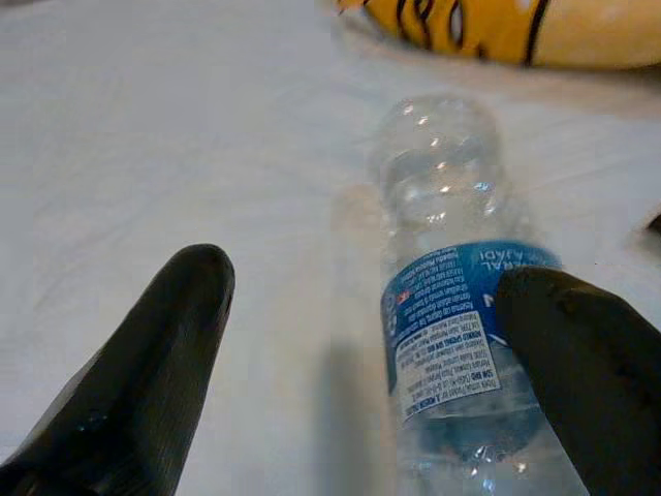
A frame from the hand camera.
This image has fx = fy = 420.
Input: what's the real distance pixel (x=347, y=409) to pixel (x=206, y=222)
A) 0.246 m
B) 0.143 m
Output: B) 0.143 m
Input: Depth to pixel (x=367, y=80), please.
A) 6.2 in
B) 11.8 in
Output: B) 11.8 in
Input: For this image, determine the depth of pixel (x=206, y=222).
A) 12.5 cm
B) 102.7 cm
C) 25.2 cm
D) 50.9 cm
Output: C) 25.2 cm
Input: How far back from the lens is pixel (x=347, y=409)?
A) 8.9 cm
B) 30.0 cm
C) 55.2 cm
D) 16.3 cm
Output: D) 16.3 cm
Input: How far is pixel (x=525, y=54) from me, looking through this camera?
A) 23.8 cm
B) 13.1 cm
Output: A) 23.8 cm
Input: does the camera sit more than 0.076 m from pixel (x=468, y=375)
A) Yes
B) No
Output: A) Yes
